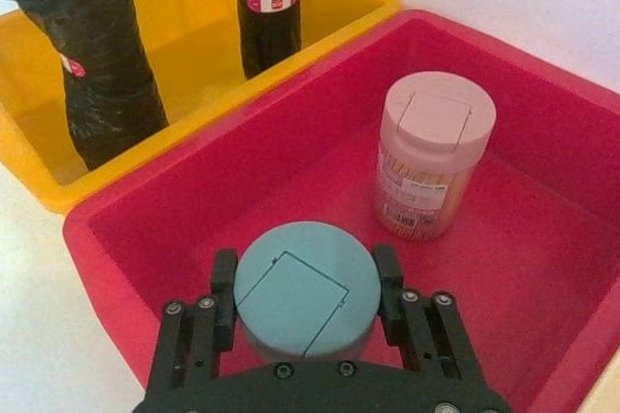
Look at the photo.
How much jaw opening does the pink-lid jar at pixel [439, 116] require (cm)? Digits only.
4.3
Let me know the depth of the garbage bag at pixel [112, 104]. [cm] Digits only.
24.2
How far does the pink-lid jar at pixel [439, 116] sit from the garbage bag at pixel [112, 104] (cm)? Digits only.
16.2
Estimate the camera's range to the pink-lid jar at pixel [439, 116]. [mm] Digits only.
206
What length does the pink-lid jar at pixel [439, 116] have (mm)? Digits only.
87
